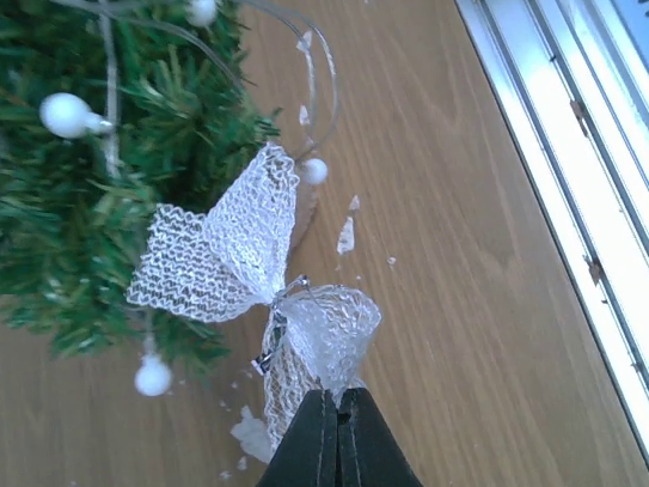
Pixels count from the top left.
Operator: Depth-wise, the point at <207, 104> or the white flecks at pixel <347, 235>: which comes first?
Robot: point at <207, 104>
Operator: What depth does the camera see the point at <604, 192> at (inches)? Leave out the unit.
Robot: 11.6
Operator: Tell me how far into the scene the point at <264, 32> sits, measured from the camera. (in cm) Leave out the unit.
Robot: 41.8
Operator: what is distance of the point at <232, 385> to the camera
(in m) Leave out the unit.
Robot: 0.370
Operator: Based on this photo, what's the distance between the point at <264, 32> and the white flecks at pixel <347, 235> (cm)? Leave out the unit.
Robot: 20.3
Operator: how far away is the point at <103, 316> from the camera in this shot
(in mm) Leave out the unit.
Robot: 198
